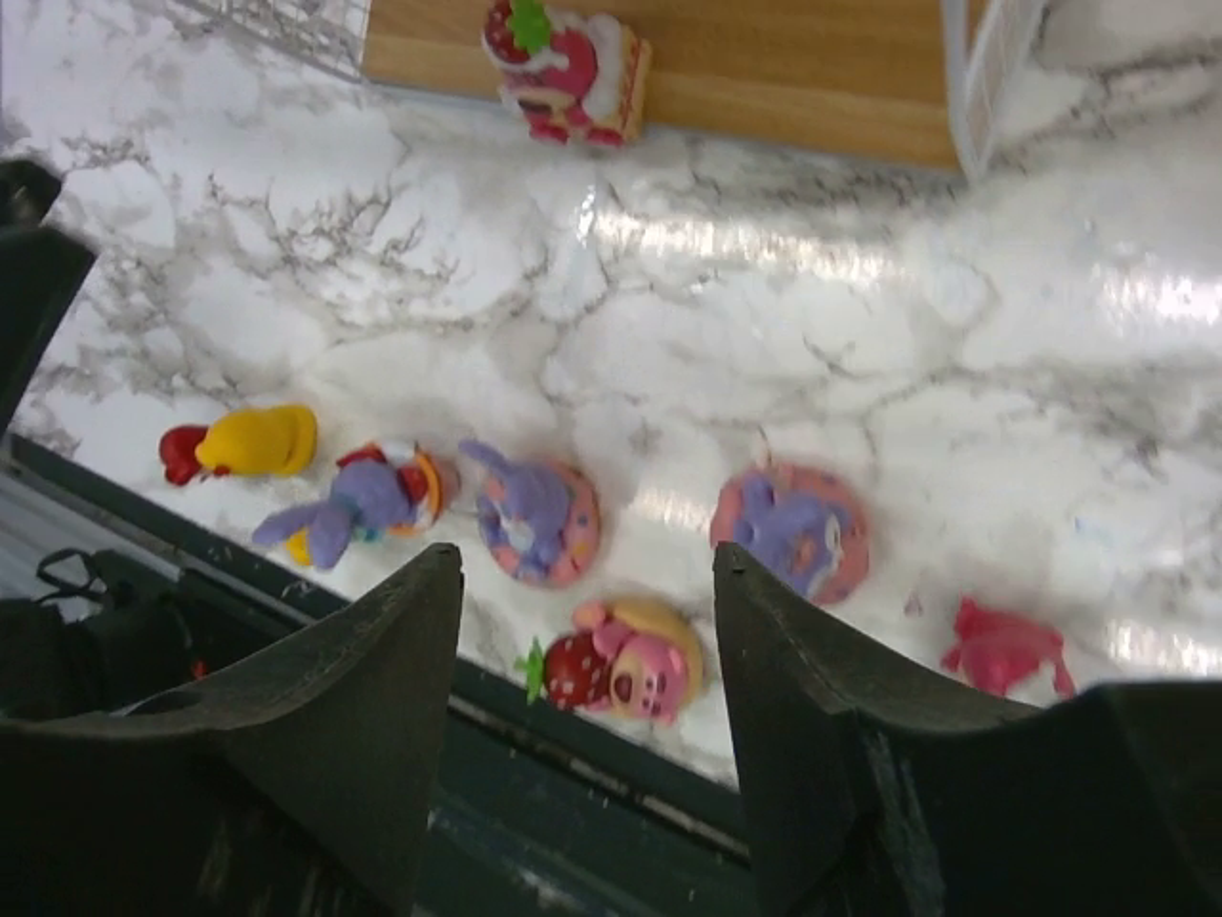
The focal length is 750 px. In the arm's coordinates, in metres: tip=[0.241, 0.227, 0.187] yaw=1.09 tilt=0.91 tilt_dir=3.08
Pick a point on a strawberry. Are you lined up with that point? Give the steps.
Strawberry: at (569, 673)
Spot straight below the gripper: (782, 491)
Error right in the picture ~ -0.083 m
Error up in the picture ~ -0.076 m
Picture right, in the arm's axes = (cos(yaw), sin(yaw)) = (cos(1.09), sin(1.09)) = (0.462, 0.887)
Picture up, in the arm's axes = (-sin(yaw), cos(yaw)) = (-0.887, 0.462)
Move = error right * picture right + error up * picture up = -0.083 * (0.462, 0.887) + (-0.076) * (-0.887, 0.462) = (0.029, -0.109) m
Target = tip + move = (0.241, 0.227) + (0.029, -0.109) = (0.270, 0.118) m
Length of the move = sqrt(0.029**2 + (-0.109)**2) = 0.113 m
Lined up (within 0.02 m)? 0.113 >= 0.02, so no
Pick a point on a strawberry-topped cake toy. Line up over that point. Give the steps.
Strawberry-topped cake toy: at (569, 67)
Spot straight below the gripper: (782, 491)
Error right in the picture ~ -0.071 m
Error up in the picture ~ 0.157 m
Picture right, in the arm's axes = (cos(yaw), sin(yaw)) = (cos(1.09), sin(1.09)) = (0.462, 0.887)
Picture up, in the arm's axes = (-sin(yaw), cos(yaw)) = (-0.887, 0.462)
Move = error right * picture right + error up * picture up = -0.071 * (0.462, 0.887) + 0.157 * (-0.887, 0.462) = (-0.172, 0.010) m
Target = tip + move = (0.241, 0.227) + (-0.172, 0.010) = (0.069, 0.237) m
Length of the move = sqrt((-0.172)**2 + 0.010**2) = 0.172 m
Lined up before the move (within 0.02 m)? 0.172 >= 0.02, so no
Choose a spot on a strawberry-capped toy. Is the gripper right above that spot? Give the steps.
Strawberry-capped toy: at (631, 663)
Spot straight below the gripper: (782, 491)
Error right in the picture ~ -0.063 m
Error up in the picture ~ -0.074 m
Picture right, in the arm's axes = (cos(yaw), sin(yaw)) = (cos(1.09), sin(1.09)) = (0.462, 0.887)
Picture up, in the arm's axes = (-sin(yaw), cos(yaw)) = (-0.887, 0.462)
Move = error right * picture right + error up * picture up = -0.063 * (0.462, 0.887) + (-0.074) * (-0.887, 0.462) = (0.037, -0.090) m
Target = tip + move = (0.241, 0.227) + (0.037, -0.090) = (0.278, 0.137) m
Length of the move = sqrt(0.037**2 + (-0.090)**2) = 0.097 m
Lined up (within 0.02 m)? 0.097 >= 0.02, so no
